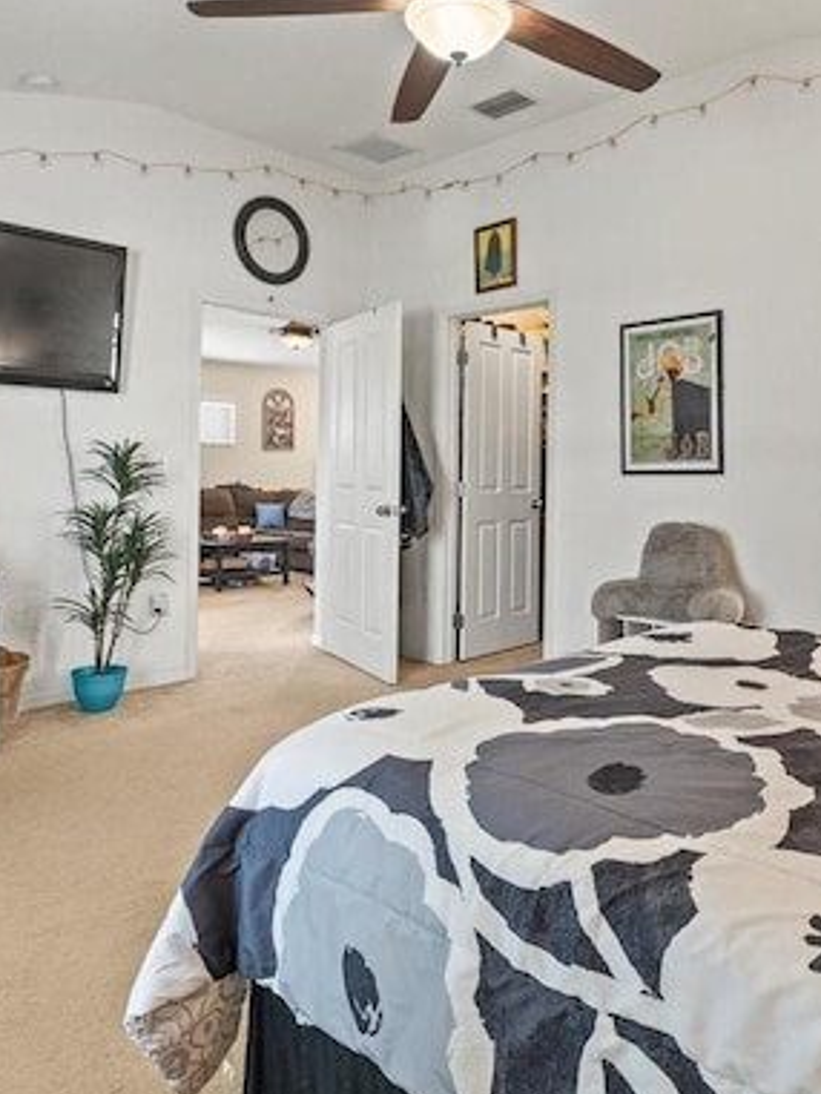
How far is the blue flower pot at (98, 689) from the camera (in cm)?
410.9
